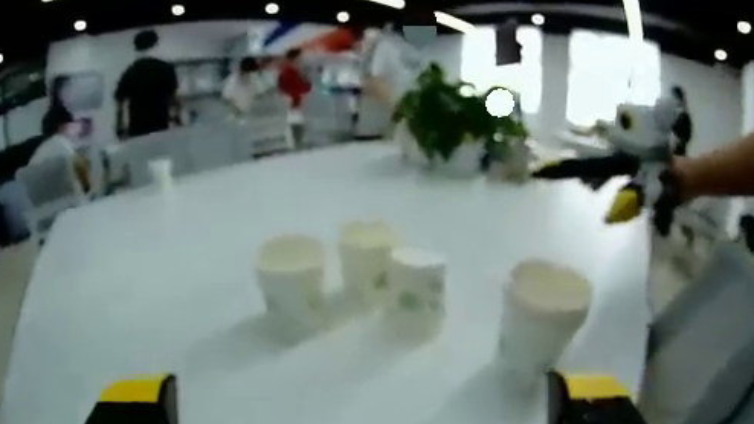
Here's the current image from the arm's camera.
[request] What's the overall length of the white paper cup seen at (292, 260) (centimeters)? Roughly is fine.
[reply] I'd guess 10 centimeters.
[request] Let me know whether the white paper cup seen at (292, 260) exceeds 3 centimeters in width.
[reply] Yes
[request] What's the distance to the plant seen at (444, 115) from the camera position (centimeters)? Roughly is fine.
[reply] Roughly 79 centimeters from the viewpoint.
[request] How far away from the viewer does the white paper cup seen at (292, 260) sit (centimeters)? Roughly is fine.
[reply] The camera is 29 centimeters from the white paper cup seen at (292, 260).
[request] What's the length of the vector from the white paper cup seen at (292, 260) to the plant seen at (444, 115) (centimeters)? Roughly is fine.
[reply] Roughly 67 centimeters in a straight line.
